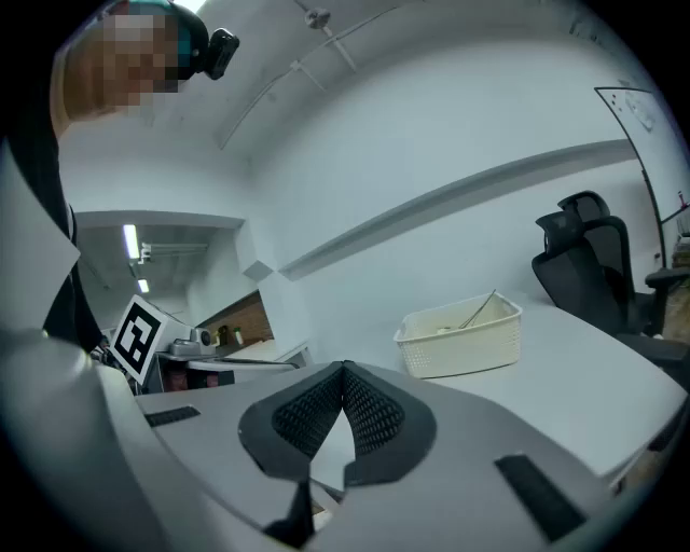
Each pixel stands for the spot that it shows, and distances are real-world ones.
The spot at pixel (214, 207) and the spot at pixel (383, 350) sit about 2.1 m from each other.
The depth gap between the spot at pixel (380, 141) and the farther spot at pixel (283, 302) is 0.6 m.
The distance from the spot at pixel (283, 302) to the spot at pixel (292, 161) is 1.4 m.
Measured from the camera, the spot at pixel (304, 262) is 1.6 m away.
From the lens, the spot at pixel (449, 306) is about 0.6 m away.
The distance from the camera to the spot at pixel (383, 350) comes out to 1.3 m.
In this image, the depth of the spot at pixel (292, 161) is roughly 1.4 m.
